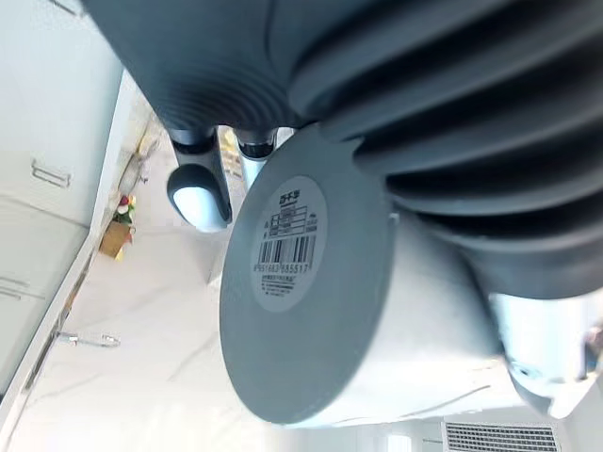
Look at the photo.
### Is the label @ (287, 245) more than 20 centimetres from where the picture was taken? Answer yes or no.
No.

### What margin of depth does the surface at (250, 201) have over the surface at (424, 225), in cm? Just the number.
5.1

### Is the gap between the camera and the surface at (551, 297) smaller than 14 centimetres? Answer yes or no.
Yes.

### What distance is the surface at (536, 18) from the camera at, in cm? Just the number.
4.0

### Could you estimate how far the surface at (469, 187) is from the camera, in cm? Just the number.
5.3

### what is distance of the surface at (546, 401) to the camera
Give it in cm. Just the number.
8.2

